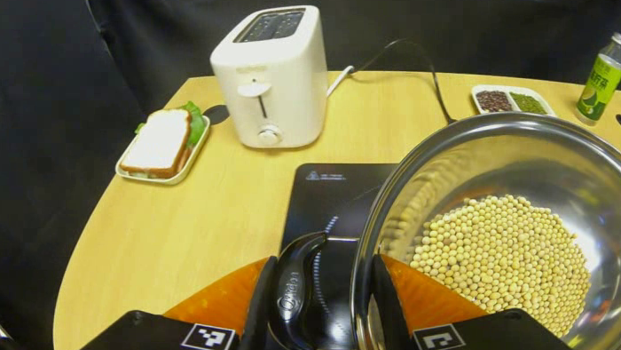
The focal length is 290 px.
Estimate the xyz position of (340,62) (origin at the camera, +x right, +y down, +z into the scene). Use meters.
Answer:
(0.059, -0.258, 0.534)

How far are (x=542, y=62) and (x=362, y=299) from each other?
71.8cm

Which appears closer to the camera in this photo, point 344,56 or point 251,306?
point 251,306

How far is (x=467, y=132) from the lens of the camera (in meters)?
0.176

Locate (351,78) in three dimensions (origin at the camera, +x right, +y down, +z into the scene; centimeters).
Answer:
(7.6, -20.3, 49.8)

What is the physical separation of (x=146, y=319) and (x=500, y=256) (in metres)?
0.229

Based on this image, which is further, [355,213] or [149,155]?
[149,155]

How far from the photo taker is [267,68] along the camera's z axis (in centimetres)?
27.9

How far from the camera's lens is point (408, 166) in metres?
0.165

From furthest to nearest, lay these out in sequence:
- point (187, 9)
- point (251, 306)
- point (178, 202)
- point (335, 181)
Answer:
point (187, 9)
point (178, 202)
point (335, 181)
point (251, 306)

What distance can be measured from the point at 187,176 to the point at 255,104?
0.153 metres

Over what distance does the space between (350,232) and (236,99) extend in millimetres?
214

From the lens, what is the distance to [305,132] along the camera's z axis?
0.363m

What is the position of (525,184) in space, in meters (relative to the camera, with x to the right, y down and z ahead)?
(0.190, 0.017, 0.201)

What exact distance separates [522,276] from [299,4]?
1.849 ft

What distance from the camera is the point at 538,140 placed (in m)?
0.175

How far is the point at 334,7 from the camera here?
440 millimetres

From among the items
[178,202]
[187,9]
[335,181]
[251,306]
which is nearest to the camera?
[251,306]

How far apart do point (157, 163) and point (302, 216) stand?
221mm

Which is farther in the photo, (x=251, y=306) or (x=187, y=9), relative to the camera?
(x=187, y=9)

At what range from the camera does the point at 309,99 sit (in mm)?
328

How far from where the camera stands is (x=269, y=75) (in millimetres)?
288

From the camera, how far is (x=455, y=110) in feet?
1.328
